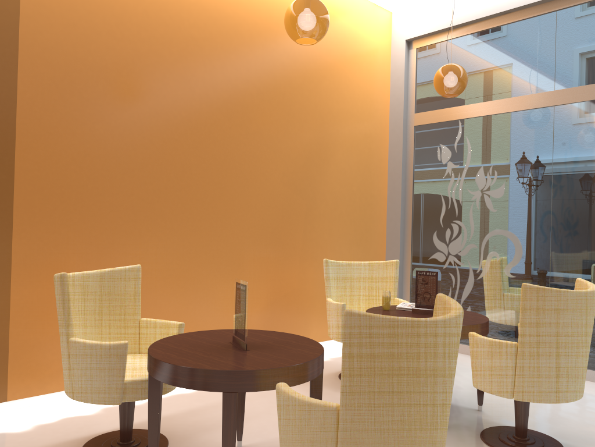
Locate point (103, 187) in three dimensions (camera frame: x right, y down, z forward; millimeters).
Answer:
(-1424, -262, 3775)

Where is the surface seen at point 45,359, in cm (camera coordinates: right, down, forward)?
(-172, 93, 352)

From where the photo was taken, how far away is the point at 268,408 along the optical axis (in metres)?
3.65

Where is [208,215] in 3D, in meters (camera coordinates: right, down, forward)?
(-0.76, -0.07, 4.40)

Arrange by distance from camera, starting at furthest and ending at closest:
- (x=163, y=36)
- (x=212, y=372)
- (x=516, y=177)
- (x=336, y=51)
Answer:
(x=336, y=51)
(x=516, y=177)
(x=163, y=36)
(x=212, y=372)

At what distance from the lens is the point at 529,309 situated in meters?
2.83

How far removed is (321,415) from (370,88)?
15.4 feet

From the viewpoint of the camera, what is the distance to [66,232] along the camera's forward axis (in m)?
3.60

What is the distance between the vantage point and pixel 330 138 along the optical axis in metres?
5.44

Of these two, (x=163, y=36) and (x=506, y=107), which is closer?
(x=163, y=36)

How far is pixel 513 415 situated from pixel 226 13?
155 inches

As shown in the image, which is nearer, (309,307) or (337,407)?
(337,407)

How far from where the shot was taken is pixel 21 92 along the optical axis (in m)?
3.39

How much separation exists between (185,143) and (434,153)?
9.54ft

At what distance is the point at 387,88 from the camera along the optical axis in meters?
6.11

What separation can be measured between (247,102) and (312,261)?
1717 millimetres

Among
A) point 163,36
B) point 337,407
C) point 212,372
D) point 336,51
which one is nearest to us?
point 337,407

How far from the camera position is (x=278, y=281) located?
4.97 m

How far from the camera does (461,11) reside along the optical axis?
5483 millimetres

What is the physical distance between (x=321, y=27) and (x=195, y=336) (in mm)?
2044

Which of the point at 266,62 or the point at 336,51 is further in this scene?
the point at 336,51

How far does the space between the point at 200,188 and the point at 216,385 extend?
243cm

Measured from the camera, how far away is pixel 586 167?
4.64 metres
